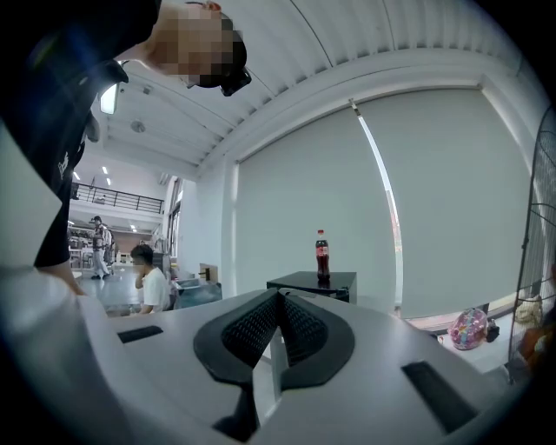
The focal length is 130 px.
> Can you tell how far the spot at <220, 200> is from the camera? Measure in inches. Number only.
66.0
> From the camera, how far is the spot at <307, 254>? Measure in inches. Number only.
43.1
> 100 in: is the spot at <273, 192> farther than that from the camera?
nope
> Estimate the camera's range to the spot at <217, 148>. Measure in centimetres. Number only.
180.7
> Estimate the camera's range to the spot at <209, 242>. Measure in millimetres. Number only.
1712
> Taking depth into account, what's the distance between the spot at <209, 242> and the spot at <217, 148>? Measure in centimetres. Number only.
146.6
